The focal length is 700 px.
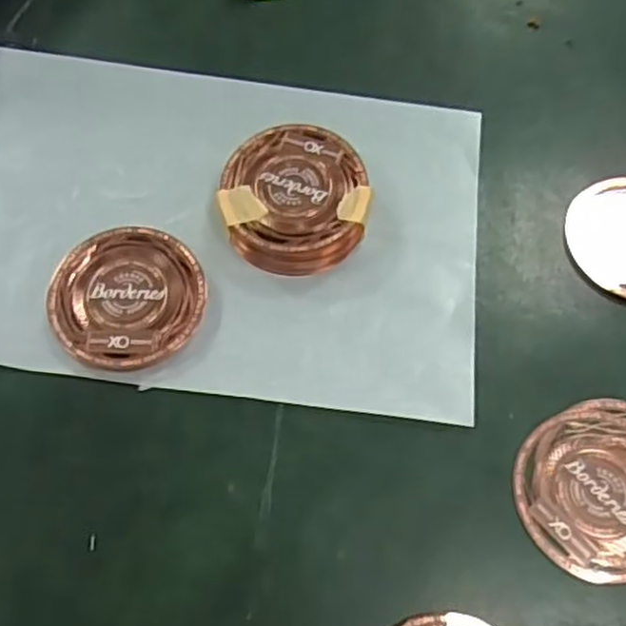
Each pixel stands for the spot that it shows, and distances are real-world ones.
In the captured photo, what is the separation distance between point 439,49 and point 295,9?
3.01 inches

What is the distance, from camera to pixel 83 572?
24.1 cm

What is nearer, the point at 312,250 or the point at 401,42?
the point at 312,250

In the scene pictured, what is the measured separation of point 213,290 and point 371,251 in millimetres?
69

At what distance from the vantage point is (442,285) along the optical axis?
29.3cm

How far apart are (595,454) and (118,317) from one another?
189mm

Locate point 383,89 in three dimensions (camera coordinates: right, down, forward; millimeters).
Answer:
(34, -107, 334)

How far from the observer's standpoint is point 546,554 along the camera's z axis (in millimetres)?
252

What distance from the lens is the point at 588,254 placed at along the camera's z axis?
0.301 m

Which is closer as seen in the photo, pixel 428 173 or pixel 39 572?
pixel 39 572

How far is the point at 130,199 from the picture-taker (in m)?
0.301

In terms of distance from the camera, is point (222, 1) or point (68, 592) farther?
point (222, 1)

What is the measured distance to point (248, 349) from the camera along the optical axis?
275mm

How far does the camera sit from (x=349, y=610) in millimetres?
241

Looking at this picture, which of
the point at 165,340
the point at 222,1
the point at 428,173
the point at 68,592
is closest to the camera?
the point at 68,592

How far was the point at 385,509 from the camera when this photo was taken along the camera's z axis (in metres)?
0.255

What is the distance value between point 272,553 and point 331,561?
21mm

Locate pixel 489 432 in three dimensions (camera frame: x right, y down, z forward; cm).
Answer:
(6.7, 4.5, 26.8)

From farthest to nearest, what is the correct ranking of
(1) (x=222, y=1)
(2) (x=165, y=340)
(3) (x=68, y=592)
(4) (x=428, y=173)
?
(1) (x=222, y=1)
(4) (x=428, y=173)
(2) (x=165, y=340)
(3) (x=68, y=592)

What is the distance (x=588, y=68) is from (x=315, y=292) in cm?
18.6

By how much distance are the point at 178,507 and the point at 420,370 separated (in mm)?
105

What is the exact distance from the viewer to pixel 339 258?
0.294 metres

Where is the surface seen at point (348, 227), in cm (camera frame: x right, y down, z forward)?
(1.4, -3.4, 28.0)
